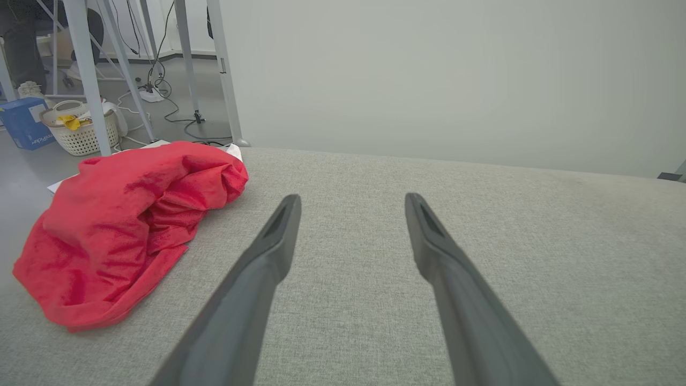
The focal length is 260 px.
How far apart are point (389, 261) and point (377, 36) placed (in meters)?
0.450

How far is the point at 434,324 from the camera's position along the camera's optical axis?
0.655 feet

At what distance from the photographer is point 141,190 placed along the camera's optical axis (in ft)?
0.670

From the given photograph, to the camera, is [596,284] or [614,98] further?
[614,98]

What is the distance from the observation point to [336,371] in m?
0.173

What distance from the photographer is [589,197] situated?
1.169ft

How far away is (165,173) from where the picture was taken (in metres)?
0.217

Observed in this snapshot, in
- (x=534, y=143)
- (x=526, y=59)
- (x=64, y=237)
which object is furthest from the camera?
(x=534, y=143)

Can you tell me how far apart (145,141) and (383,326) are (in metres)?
1.277

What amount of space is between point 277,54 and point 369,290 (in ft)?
1.705

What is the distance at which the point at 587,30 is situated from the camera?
0.457 meters

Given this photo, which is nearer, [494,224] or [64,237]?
[64,237]

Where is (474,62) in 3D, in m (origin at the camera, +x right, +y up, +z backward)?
(0.263, 0.243, -0.514)

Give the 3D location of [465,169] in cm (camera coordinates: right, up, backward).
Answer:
(19.1, 2.4, -40.5)

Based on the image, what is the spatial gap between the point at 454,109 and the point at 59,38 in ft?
7.419

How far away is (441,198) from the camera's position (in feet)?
1.077

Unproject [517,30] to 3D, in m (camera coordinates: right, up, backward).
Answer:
(0.326, 0.287, -0.474)

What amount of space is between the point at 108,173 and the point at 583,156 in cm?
85.0

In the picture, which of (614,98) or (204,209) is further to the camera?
(614,98)

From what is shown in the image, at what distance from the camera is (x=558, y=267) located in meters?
0.247

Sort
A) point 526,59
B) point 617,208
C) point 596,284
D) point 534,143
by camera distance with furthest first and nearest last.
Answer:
point 534,143
point 526,59
point 617,208
point 596,284

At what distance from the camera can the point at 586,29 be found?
45.7cm

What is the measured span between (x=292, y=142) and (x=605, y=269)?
0.603 m
